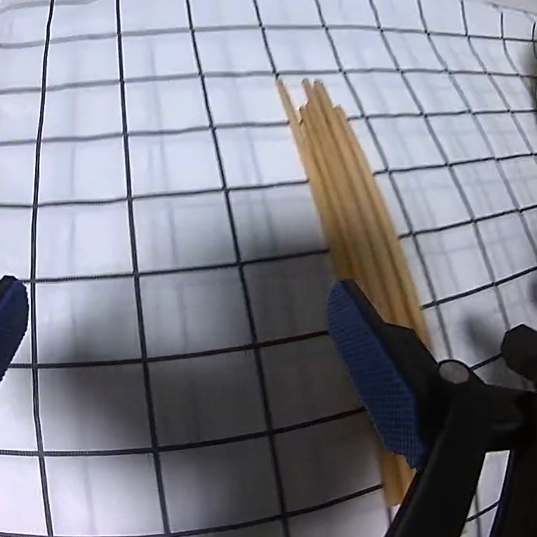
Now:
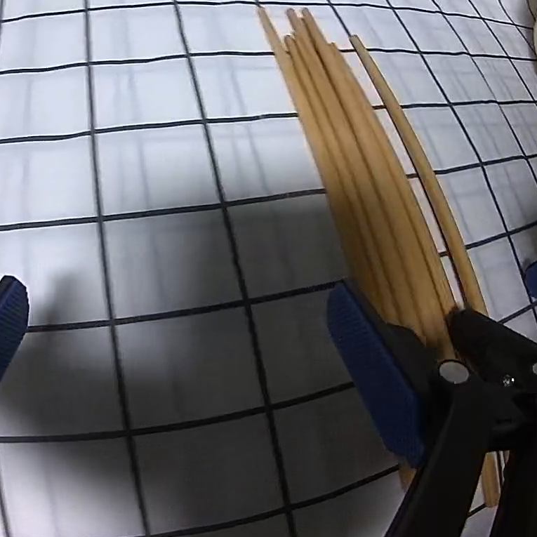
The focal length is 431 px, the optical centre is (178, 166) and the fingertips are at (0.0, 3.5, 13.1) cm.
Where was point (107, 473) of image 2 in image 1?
[136, 482]
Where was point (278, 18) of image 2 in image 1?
[294, 88]
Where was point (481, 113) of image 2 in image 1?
[478, 171]
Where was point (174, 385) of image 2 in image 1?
[193, 411]
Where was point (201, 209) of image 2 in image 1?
[220, 267]
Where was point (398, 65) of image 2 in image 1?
[401, 130]
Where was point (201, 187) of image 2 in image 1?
[221, 247]
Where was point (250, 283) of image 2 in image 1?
[260, 330]
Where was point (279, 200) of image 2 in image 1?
[287, 260]
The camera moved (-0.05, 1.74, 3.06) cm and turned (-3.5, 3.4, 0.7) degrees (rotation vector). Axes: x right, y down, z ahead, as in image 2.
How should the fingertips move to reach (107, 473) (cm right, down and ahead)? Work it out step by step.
Match in image 1: (136, 482)
Lens distortion: too large to triangulate
Depth by eye ≈ 11.2 cm
Right of the camera ≈ -2.3 cm
Down from the camera ≈ 9.9 cm
From the fingertips = (right, down, depth) − fingertips = (-2.3, 9.9, 11.2) − (0.0, 3.5, 13.1) = (-2.3, 6.4, -1.9) cm
Would the fingertips close on that exact spot? no
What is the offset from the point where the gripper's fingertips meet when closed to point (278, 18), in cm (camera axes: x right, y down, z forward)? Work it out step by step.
Match in image 1: (294, 88)
Lens distortion: too large to triangulate
Depth by eye ≈ 22.1 cm
Right of the camera ≈ 5.5 cm
Down from the camera ≈ -8.1 cm
From the fingertips = (right, down, depth) − fingertips = (5.5, -8.1, 22.1) − (0.0, 3.5, 13.1) = (5.5, -11.6, 9.0) cm
Would the fingertips close on that exact spot? no
